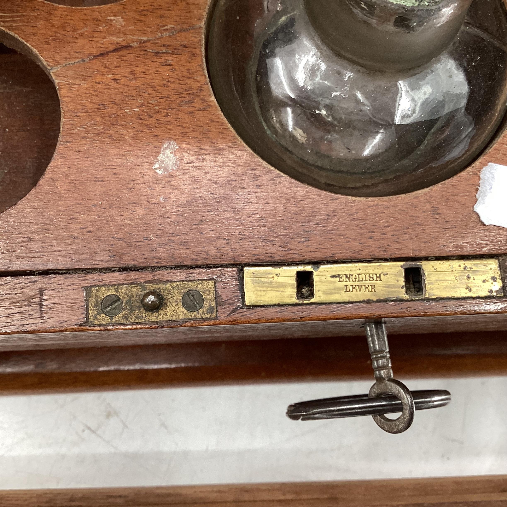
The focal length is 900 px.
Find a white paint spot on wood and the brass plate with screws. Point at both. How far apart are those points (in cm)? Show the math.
White paint spot on wood: at (167, 159), depth ~ 21.2 cm
Brass plate with screws: at (151, 298), depth ~ 20.8 cm
Gap in the image plane ~ 3.3 cm
Depth gap = 21.2 - 20.8 = 0.4 cm
Total distance = sqrt(gap in the image plane**2 + depth gap**2) = sqrt(3.3**2 + 0.4**2) = 3.3 cm
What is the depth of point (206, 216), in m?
0.21
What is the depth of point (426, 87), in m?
0.22
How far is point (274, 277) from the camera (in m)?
0.21
